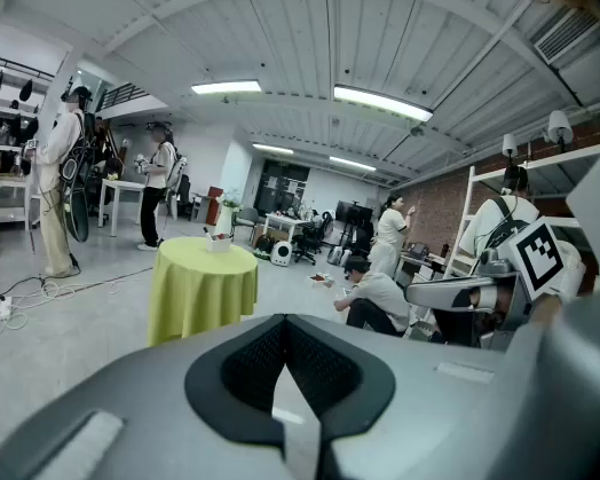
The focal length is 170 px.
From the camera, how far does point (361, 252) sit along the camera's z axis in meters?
3.151

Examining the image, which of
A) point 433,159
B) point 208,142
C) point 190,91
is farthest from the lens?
point 208,142

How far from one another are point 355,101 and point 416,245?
272.1 cm

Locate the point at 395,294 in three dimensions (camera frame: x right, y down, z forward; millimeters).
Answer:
(738, 422, 1231)

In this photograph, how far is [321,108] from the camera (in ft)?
7.740

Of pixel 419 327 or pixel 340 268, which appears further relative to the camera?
pixel 340 268

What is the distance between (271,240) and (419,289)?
9.288ft

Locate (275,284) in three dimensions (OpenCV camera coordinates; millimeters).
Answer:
(-303, 563, 2113)

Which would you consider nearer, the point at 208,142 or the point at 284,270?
the point at 284,270

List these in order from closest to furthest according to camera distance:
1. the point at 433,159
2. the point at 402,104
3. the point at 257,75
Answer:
the point at 402,104, the point at 257,75, the point at 433,159

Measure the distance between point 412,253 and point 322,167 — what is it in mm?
3379

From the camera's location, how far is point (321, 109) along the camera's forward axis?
2.361m

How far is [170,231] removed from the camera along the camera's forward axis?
2594 mm

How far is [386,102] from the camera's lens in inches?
61.41

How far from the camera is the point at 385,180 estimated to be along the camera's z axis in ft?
15.923

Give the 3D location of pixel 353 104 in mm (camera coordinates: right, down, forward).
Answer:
(893, -2135, 2286)

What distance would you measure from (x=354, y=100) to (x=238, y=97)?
6.996 feet

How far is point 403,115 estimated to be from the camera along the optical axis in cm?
216.3

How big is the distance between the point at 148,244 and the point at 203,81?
2870 millimetres

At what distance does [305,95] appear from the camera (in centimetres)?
233.2

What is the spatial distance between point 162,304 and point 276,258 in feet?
7.202

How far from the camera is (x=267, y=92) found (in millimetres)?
2379

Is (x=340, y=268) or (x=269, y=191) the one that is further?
(x=269, y=191)
